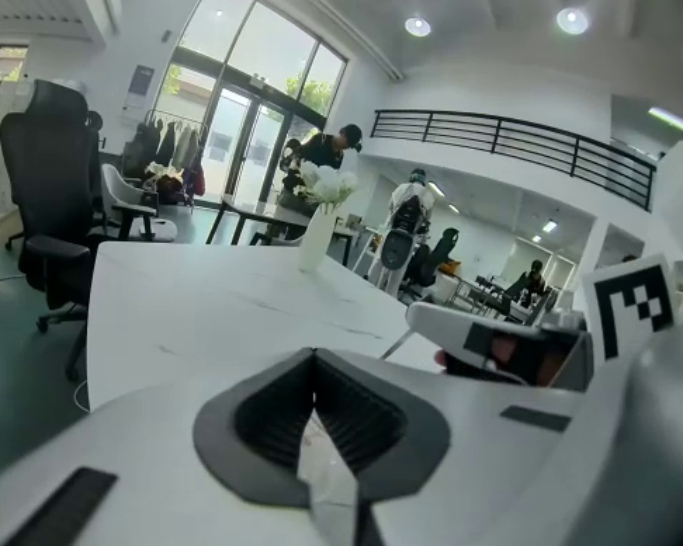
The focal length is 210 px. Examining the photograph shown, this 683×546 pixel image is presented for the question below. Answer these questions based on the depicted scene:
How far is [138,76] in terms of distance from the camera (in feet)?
4.509

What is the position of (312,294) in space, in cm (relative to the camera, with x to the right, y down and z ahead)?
(-6.7, 5.1, 50.0)

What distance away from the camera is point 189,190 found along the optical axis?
2768mm

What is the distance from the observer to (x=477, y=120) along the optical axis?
3219 mm

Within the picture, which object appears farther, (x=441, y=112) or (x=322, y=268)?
(x=441, y=112)

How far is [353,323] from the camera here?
1.491ft

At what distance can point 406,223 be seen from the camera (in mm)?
2259

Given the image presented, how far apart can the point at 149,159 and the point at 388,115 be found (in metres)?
5.178

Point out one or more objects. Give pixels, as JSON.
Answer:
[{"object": "black office chair", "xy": [48, 207]}]

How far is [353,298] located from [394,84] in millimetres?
6229

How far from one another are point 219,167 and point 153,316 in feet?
13.341

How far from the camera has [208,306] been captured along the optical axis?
30.9 centimetres

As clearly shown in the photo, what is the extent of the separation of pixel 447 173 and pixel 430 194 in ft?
7.624

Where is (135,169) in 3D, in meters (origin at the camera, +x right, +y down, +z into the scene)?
(-2.885, -1.413, 1.929)

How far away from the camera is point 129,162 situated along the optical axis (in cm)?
182.4

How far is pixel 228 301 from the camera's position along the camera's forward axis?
0.348 m

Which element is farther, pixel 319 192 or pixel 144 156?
pixel 144 156

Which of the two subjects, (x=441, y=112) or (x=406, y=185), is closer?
(x=406, y=185)
